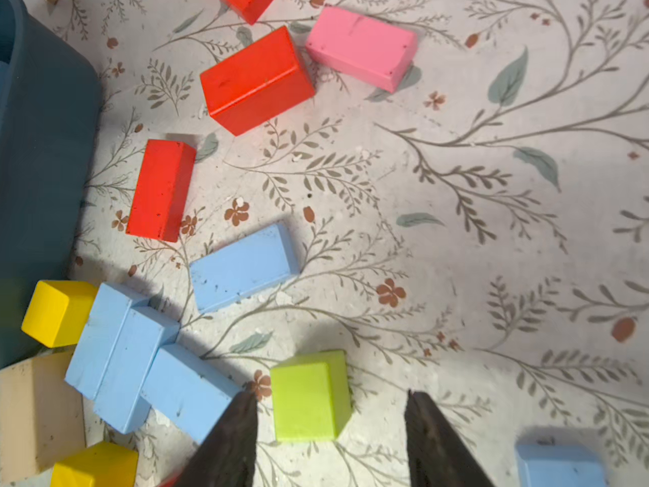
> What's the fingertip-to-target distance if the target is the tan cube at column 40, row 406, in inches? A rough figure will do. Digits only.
8
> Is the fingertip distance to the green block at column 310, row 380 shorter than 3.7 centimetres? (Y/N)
N
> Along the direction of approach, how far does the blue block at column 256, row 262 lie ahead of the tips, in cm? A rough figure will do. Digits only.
10
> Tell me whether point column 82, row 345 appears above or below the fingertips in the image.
above
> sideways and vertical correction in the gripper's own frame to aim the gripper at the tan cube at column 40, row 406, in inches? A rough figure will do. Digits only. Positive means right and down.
[-7, 4]
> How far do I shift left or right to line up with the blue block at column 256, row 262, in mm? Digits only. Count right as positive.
-43
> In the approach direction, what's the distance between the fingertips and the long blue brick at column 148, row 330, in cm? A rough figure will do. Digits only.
9
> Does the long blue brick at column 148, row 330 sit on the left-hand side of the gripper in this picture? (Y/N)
Y
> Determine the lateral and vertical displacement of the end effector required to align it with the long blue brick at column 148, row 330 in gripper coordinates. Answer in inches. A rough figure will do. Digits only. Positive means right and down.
[-4, 2]
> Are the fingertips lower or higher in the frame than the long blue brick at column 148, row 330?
lower
